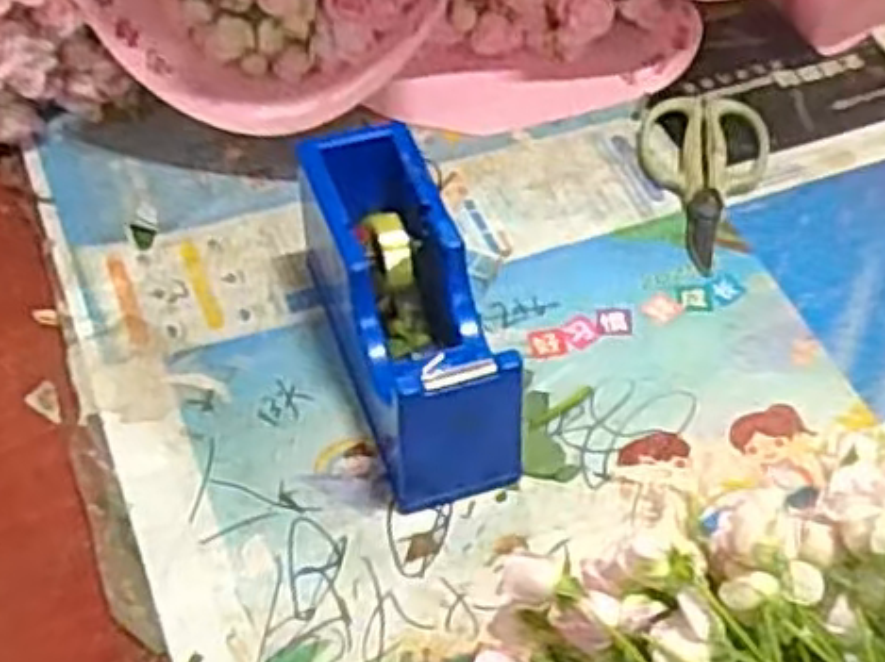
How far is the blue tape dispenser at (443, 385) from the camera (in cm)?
65.0
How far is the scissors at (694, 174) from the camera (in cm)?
79.2
